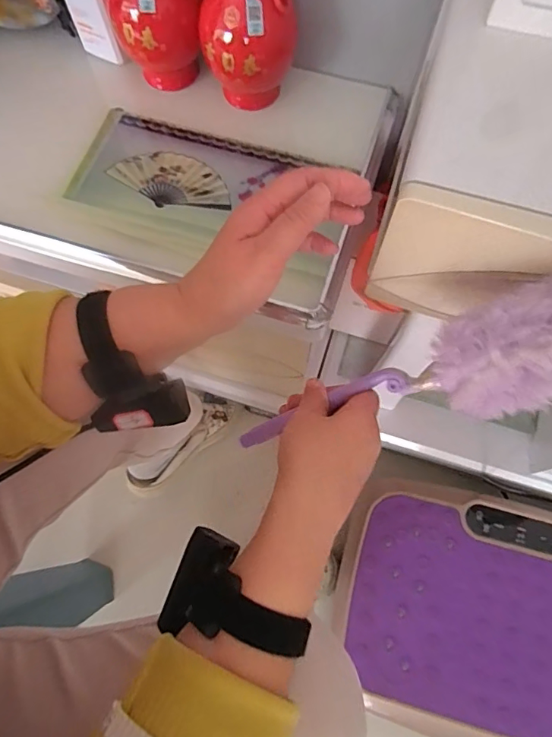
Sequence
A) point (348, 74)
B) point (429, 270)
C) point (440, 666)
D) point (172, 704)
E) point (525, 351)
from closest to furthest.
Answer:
1. point (172, 704)
2. point (525, 351)
3. point (429, 270)
4. point (348, 74)
5. point (440, 666)

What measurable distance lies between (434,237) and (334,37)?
0.364 meters

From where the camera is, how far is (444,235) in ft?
1.065

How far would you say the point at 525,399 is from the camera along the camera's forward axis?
0.309m

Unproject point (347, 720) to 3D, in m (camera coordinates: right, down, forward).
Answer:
(0.053, 0.260, 0.353)

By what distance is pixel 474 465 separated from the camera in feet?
2.543

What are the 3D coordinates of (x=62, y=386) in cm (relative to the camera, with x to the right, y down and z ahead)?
(-14.1, 1.2, 31.9)

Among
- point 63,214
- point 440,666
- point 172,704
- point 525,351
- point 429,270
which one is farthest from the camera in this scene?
point 440,666

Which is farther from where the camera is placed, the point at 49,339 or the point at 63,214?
the point at 63,214

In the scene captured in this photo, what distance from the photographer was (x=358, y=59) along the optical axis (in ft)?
1.841

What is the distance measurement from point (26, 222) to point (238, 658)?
18.38 inches

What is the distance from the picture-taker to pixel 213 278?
0.996 feet

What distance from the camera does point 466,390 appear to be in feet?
1.050

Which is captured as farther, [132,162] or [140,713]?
[132,162]

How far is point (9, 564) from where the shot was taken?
447 millimetres

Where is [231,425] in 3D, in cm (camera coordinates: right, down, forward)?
(-8.1, 10.6, 88.8)

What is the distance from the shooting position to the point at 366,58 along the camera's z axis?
0.558 meters

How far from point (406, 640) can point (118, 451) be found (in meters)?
0.505

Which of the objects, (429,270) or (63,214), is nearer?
(429,270)

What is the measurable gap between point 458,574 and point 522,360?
54.2cm

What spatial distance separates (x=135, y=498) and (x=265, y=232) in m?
0.692

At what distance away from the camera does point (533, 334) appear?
0.941ft

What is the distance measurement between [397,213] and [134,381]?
0.216 metres
